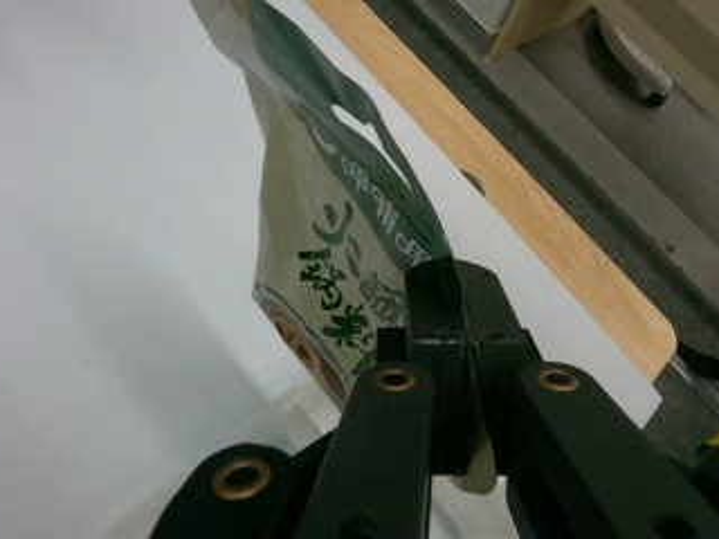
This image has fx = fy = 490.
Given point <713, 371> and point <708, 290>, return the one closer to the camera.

Point <713, 371> sits closer.

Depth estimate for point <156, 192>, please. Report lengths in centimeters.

Close to 37.0 centimeters.

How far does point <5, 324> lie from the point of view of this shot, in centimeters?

Estimated at 30.9 centimeters.

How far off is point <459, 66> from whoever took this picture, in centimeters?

It's roughly 148.7 centimeters from the lens.

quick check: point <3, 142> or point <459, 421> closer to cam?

Point <459, 421> sits closer.

